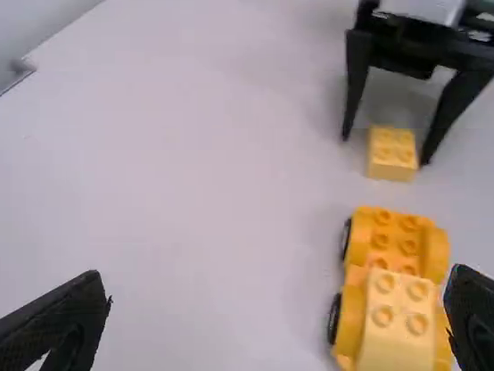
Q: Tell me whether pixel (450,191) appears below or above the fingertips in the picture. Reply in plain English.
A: Pixel (450,191) appears above the fingertips in the picture.
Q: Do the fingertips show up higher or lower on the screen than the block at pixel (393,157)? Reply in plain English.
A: In the image, the fingertips appear lower than the block at pixel (393,157).
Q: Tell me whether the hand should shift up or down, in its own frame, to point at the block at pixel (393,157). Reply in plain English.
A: For pointing at the block at pixel (393,157), the required vertical shift in the end effector's frame is down.
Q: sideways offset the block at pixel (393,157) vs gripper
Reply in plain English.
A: Centering the tool tip on the block at pixel (393,157) calls for a sideways translation of 3.4 inches right.
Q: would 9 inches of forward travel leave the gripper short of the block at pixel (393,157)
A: Nope
